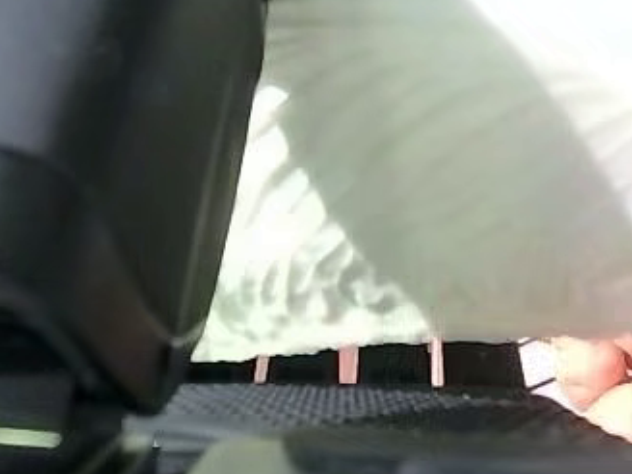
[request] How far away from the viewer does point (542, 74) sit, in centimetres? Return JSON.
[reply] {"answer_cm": 8.3}
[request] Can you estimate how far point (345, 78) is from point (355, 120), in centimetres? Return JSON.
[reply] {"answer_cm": 0.7}
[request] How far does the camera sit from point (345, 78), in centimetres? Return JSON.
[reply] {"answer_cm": 8.8}
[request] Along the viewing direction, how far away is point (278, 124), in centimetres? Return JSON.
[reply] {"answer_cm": 9.2}
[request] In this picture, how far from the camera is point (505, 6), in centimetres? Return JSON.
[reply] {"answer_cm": 8.3}
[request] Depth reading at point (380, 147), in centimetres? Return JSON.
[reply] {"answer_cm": 8.9}
